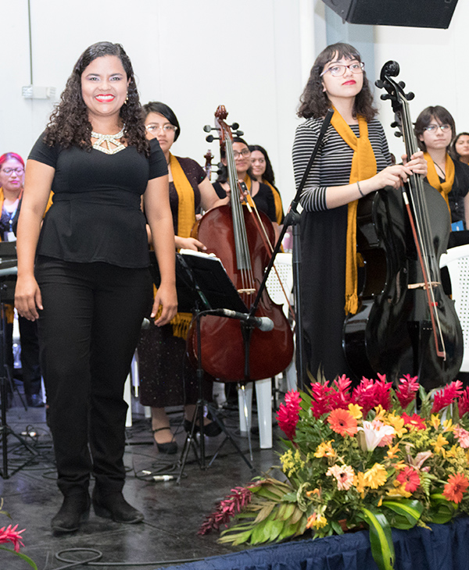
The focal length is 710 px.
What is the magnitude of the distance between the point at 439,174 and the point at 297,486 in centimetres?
223

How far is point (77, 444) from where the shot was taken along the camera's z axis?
1.94m

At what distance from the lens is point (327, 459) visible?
147cm

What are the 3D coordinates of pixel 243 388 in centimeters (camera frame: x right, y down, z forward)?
(3, 40, 273)

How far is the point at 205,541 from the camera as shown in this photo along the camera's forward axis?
5.85ft

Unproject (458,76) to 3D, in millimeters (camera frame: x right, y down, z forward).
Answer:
(1524, -1418, 4809)

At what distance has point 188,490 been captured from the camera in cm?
231

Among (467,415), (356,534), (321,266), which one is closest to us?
(356,534)

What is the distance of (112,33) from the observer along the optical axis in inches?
243

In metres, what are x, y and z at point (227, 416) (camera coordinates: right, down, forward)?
(-0.03, 0.69, 3.70)

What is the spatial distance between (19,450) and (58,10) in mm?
4274

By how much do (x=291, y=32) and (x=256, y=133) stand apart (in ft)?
3.08

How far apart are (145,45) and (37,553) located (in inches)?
210

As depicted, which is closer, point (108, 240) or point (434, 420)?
point (434, 420)

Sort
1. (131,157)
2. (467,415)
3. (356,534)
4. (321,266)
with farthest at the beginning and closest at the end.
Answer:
(321,266) → (131,157) → (467,415) → (356,534)

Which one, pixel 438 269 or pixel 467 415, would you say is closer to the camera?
pixel 467 415

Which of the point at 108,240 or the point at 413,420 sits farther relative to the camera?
the point at 108,240

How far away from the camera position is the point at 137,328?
6.66 feet

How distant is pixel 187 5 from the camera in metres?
6.37

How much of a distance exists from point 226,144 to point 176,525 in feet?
4.68

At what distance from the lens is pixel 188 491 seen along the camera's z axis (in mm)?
2297

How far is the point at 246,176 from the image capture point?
396cm

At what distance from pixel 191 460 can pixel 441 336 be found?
1125 mm
